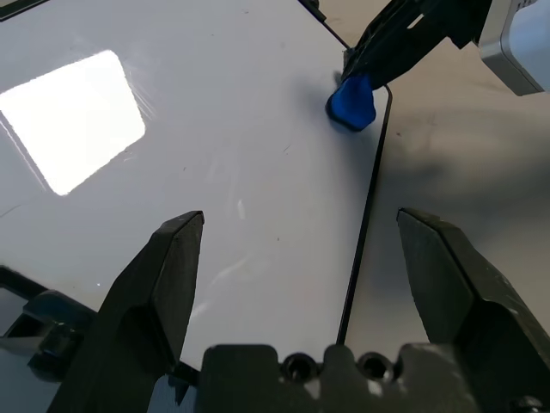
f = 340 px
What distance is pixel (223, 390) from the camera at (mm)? about 56 mm
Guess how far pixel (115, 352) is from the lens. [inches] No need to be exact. about 3 in
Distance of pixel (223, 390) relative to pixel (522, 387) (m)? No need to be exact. about 0.06 m
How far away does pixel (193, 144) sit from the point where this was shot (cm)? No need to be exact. about 17 cm
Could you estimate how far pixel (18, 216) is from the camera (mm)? about 116 mm
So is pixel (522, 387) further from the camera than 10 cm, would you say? no
